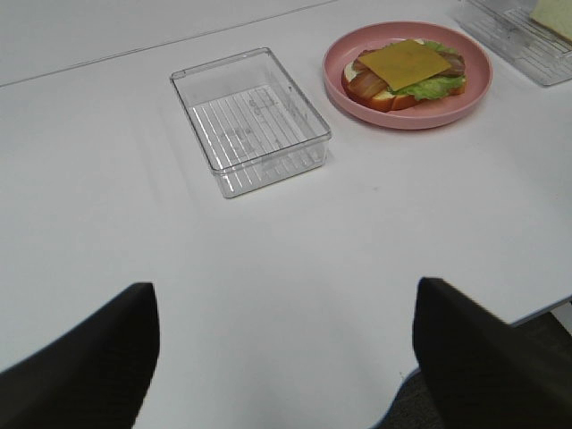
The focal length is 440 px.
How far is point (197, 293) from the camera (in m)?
0.399
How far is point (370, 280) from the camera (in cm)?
39.9
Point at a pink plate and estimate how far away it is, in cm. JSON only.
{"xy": [438, 112], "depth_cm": 53.6}
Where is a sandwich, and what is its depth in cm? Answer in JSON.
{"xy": [409, 71], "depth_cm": 54.4}
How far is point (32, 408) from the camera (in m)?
0.064
